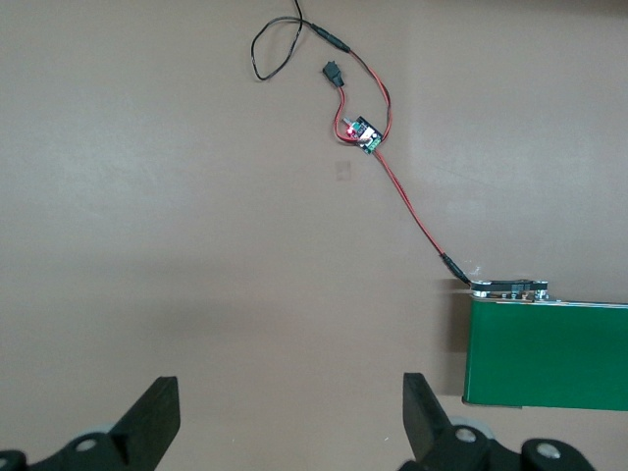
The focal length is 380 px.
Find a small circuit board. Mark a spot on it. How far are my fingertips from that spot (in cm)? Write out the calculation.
Where the fingertips would meet: pixel (293, 383), depth ≈ 16.4 cm
Small circuit board: pixel (360, 130), depth ≈ 57.0 cm
Forward = object depth - fingertip depth = 57.0 - 16.4 = 40.6 cm
Right of the fingertips ≈ 7.6 cm
Down from the fingertips ≈ -22.7 cm
Total distance = sqrt(forward^2 + right^2 + down^2) = sqrt(40.6^2 + 7.6^2 + (-22.7)^2) = 47.1 cm
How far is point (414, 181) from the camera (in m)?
0.583
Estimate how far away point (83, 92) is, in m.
0.579
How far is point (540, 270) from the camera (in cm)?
59.1
